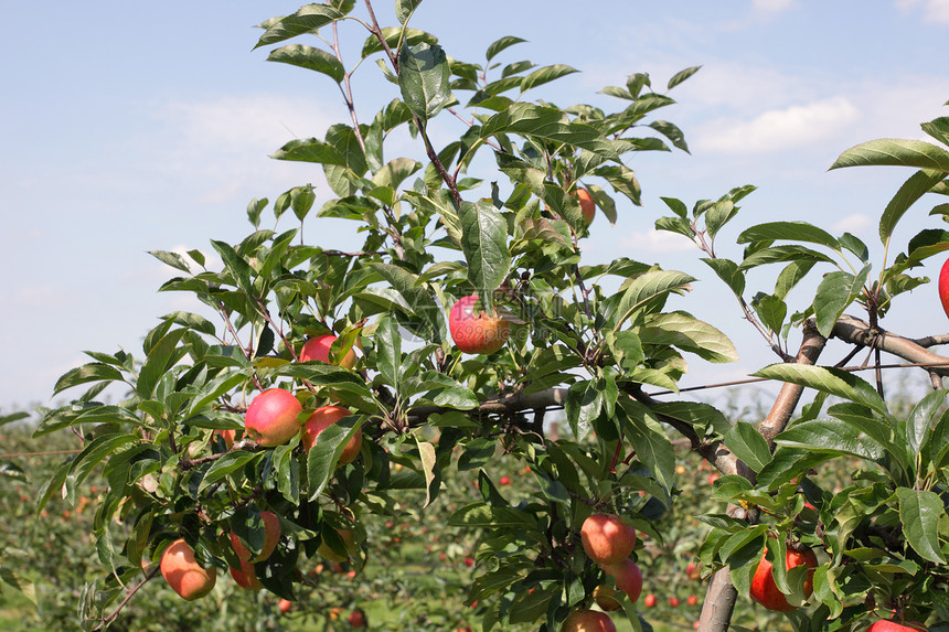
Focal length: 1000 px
The camera is separated from the spot at pixel [455, 339] by 1.060 m.
The actual distance between the green leaf at pixel [827, 383] and the apple leaf at pixel [484, 247] is close to 0.318 m.
Looking through the camera, the green leaf at pixel [827, 383] is about 0.866 m away.
The distance between the lens and the apple leaf at pixel [484, 247] is 0.876 m.
The picture puts the apple at pixel [769, 586] at a depth of 0.963 m.
The depth of the spot at pixel [899, 439] is 0.829 m.
